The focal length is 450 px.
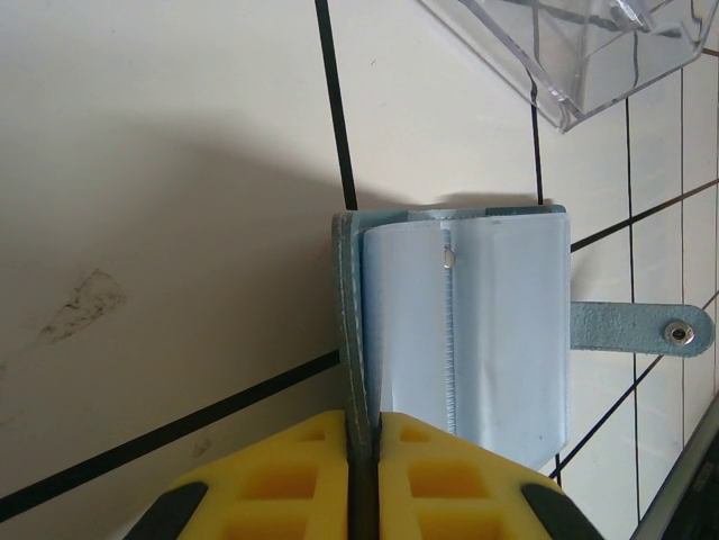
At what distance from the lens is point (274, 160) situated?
0.102 m

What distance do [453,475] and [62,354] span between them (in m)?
0.070

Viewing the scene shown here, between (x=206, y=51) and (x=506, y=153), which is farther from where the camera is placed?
(x=506, y=153)

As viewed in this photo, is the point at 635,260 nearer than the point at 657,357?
Yes

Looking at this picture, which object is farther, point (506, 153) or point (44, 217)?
point (506, 153)

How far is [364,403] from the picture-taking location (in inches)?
3.25

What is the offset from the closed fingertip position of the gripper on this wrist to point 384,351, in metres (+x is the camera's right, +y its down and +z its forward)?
(0.005, -0.016, 0.009)

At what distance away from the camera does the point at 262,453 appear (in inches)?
2.85

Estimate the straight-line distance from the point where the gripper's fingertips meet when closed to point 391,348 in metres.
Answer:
0.022

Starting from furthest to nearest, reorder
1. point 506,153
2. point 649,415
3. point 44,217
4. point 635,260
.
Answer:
1. point 649,415
2. point 635,260
3. point 506,153
4. point 44,217

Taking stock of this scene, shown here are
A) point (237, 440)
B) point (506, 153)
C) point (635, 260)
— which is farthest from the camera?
point (635, 260)

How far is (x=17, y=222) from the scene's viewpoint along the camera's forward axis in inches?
2.85

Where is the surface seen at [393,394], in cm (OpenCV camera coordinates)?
(0.9, 3.0, 10.8)

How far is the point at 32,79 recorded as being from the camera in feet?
0.238

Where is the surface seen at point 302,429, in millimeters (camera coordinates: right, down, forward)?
(-10, 29, 81)

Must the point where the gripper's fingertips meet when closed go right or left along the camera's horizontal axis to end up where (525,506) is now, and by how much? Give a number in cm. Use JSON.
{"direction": "right", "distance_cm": 2.0}

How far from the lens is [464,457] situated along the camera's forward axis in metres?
0.070

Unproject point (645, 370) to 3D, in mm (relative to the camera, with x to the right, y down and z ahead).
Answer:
(185, 63, 282)

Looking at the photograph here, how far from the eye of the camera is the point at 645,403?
285 millimetres

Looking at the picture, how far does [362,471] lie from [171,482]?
0.139ft

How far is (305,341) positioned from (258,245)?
0.027 m

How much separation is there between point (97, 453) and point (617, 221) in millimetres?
252

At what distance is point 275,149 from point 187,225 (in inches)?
1.08

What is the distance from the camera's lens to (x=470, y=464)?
6.9cm

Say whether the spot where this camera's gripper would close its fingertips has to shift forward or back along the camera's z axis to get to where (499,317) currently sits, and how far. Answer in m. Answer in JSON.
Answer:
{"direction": "forward", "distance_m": 0.048}

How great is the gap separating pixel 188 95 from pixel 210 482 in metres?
0.072

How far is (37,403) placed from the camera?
76mm
